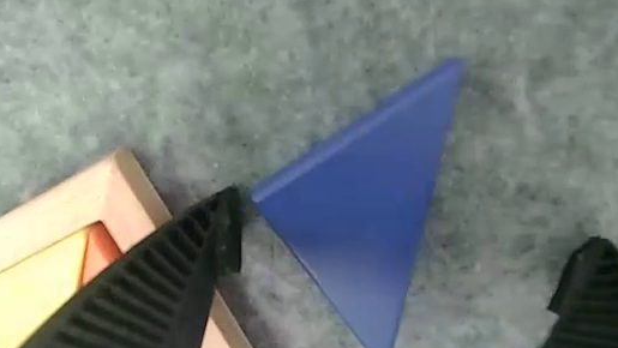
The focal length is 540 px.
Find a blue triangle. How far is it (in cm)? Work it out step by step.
Pixel: (346, 204)
Edge pixels: (272, 175), (426, 214)
Apparent size = sqrt((426 - 272)**2 + (214 - 175)**2) = 159 px
Real size ~ 3.4 cm
Depth = focal length * real size / apparent size = 540 * 3.4 / 159 = 11.5 cm
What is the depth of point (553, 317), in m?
0.120
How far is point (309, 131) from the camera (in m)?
0.120
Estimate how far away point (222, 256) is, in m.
0.117
